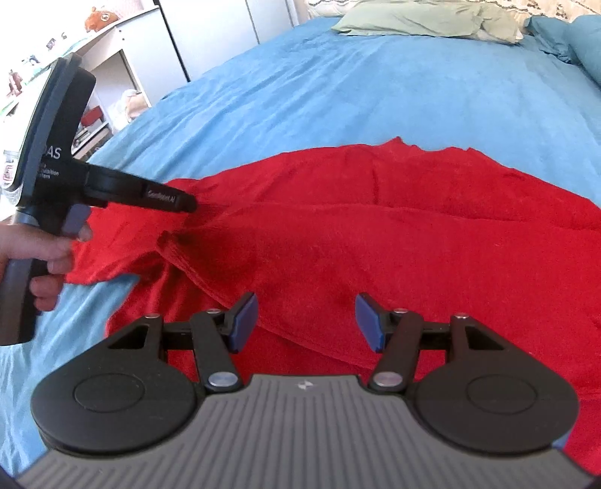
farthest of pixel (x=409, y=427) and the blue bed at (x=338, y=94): blue bed at (x=338, y=94)
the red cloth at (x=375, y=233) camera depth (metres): 0.166
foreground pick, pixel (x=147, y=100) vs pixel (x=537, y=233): pixel (x=537, y=233)
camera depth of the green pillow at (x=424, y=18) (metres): 0.621
